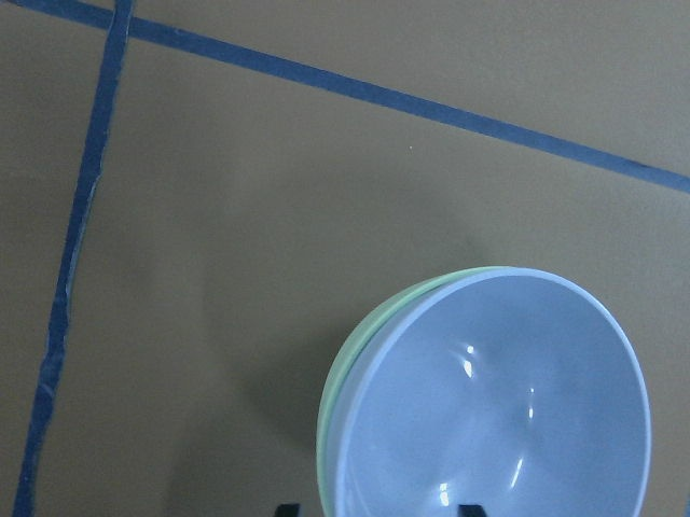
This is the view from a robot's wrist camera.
- sensor-to-pixel 51,119 distance: 22.9 cm.
- sensor-to-pixel 215,58 distance: 24.3 cm.
- pixel 215,58–pixel 674,318 distance: 30.7 cm.
- pixel 674,318 depth from viewpoint: 31.0 cm.
